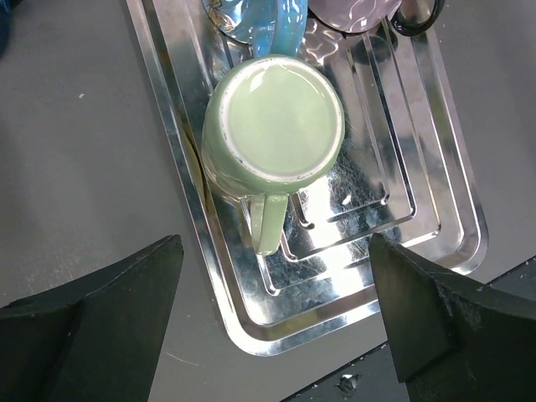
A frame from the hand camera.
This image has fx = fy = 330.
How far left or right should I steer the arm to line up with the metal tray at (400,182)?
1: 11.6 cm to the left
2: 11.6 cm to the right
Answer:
2
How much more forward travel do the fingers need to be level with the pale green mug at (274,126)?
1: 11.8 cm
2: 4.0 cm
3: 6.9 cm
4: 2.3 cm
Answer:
3
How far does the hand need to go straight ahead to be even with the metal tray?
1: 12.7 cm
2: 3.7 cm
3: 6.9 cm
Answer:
1
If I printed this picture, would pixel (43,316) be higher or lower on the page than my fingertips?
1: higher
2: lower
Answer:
2
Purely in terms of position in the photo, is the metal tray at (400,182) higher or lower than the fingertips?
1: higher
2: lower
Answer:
1
